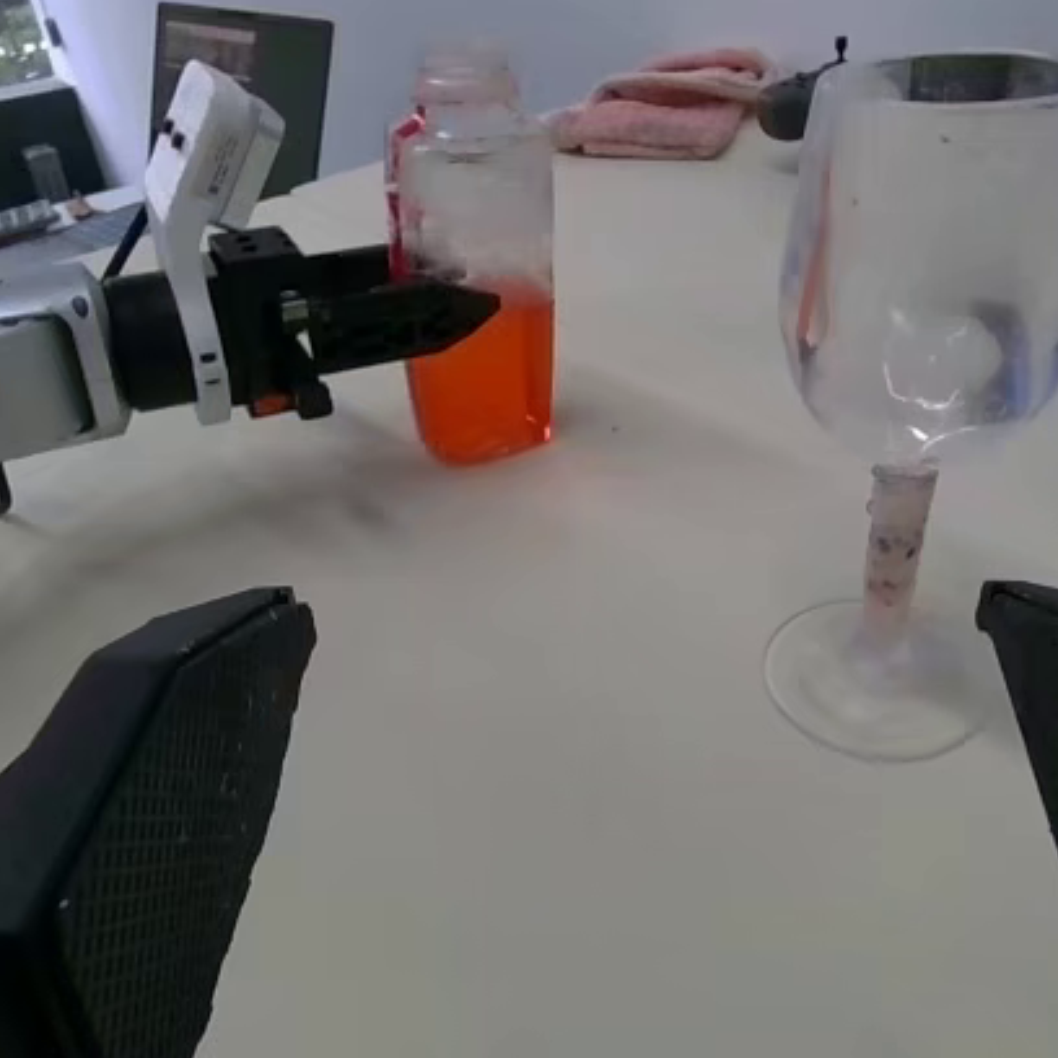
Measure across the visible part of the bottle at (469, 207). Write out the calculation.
True size ~ 15.7 cm
Opposite edges: (467, 45), (474, 462)
Size in pixels = sqrt((474 - 467)**2 + (462 - 45)**2) = 417 px
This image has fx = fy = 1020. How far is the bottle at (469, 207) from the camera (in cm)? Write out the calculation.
Depth = focal length * true size / size in pixels = 1020 * 15.7 / 417 = 38.4 cm
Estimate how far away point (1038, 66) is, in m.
0.217
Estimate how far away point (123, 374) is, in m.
0.364
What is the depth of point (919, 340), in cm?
23.0
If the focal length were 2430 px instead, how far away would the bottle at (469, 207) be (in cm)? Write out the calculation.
Depth = focal length * true size / size in pixels = 2430 * 15.7 / 417 = 91.5 cm
